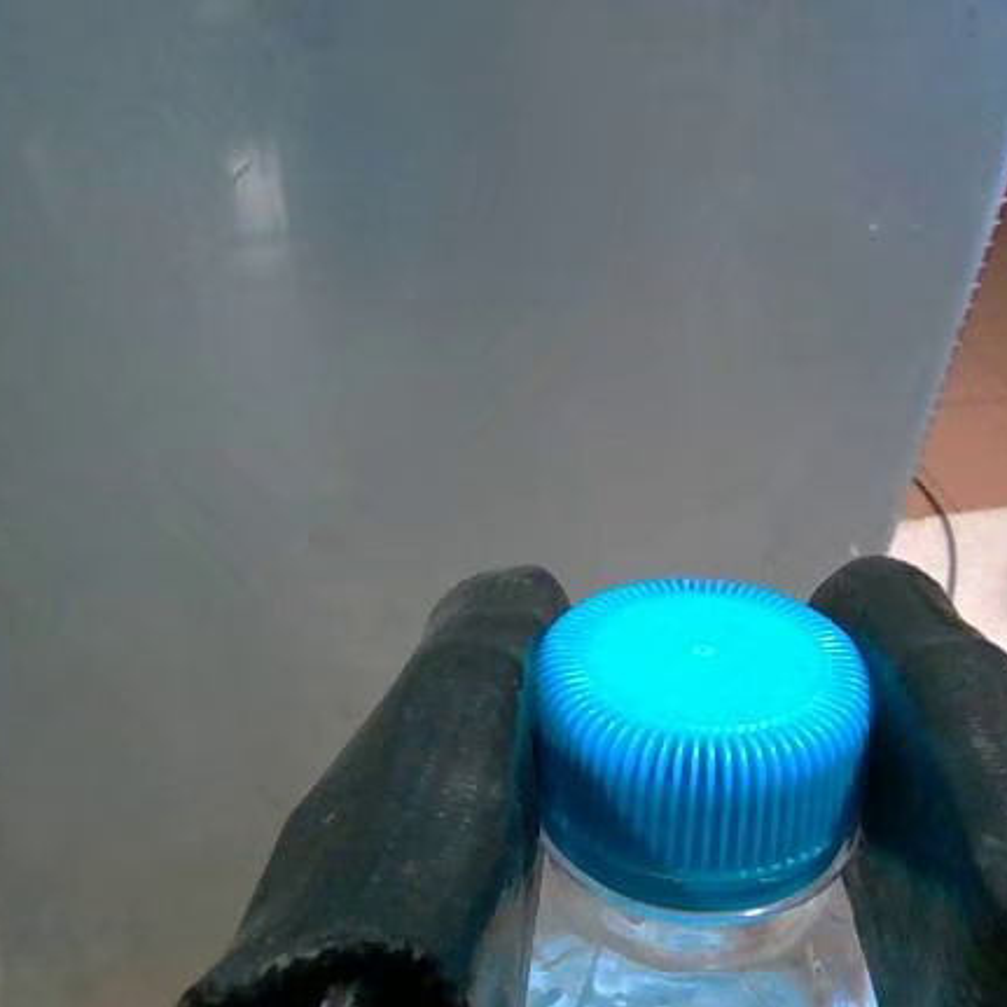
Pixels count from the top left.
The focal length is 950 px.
Q1. width check, the blue cap at x=704, y=702 vs 10 mm: is it wider
A1. Yes.

Q2. Find the distance between the blue cap at x=704, y=702 and the camera.
A2. 73 mm.

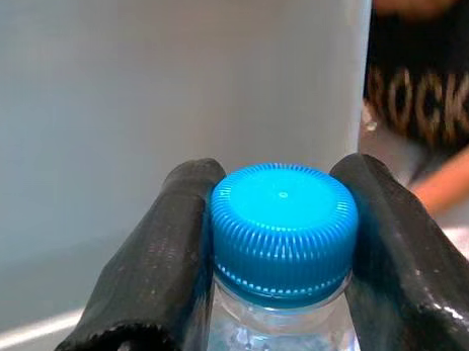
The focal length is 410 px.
Q3. Find the distance between the blue cap at x=284, y=220 and the camera.
A3. 71 mm.

